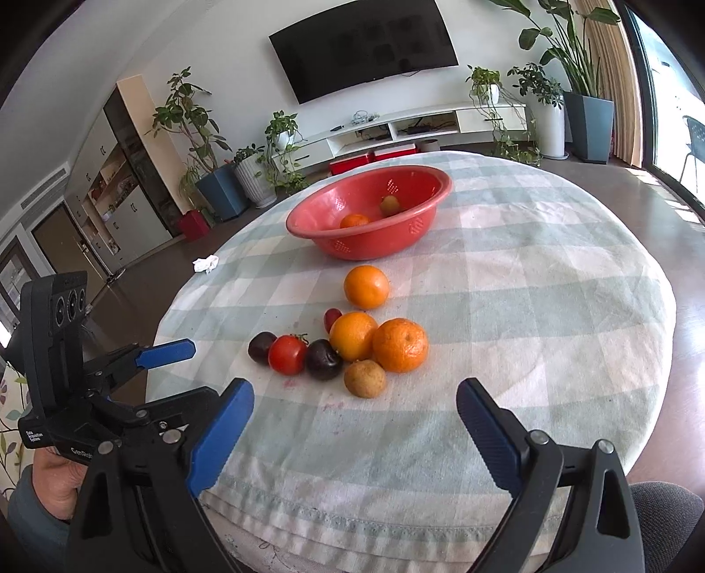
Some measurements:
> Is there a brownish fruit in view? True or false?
true
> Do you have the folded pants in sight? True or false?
false
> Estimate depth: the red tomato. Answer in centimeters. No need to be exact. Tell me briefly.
Close to 20 centimetres.
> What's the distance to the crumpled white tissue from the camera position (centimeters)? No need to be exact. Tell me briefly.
It's roughly 42 centimetres from the lens.
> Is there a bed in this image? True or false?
false
